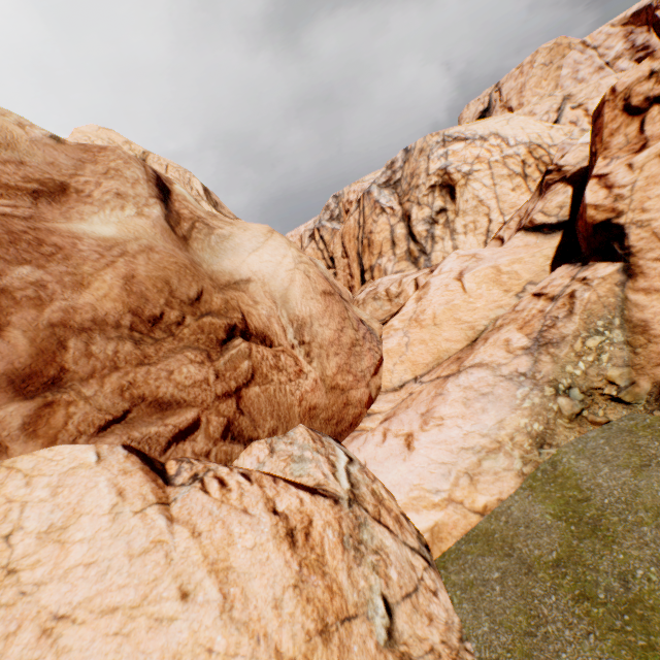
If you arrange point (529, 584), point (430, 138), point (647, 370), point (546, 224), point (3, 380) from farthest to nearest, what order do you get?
point (430, 138), point (546, 224), point (647, 370), point (529, 584), point (3, 380)

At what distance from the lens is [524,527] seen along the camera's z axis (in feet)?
22.4

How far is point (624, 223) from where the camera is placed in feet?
28.1

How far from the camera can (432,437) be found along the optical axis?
8.78 meters

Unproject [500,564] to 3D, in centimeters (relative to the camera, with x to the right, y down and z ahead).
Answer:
(327, 449, 632)

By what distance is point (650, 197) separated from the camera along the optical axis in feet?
26.7

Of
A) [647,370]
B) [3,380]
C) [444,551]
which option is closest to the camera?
[3,380]

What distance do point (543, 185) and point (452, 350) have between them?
880 cm

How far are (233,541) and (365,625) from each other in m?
2.30

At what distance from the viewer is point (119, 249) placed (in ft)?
23.1

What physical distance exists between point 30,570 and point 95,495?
99 centimetres

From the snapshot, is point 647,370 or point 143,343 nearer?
point 143,343

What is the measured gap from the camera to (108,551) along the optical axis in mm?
4402

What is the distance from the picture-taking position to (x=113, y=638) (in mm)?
3781

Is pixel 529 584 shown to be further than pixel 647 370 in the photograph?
No

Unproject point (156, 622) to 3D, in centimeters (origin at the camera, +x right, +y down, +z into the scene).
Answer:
(-207, 349, 394)

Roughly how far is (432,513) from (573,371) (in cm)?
513

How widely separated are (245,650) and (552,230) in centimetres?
1548

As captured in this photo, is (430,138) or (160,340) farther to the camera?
(430,138)

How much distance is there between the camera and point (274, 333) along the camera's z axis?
872 cm

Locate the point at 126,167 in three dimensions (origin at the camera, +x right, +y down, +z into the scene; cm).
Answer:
(-513, -409, 831)

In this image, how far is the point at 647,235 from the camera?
8117 millimetres

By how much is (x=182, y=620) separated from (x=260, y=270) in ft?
25.4
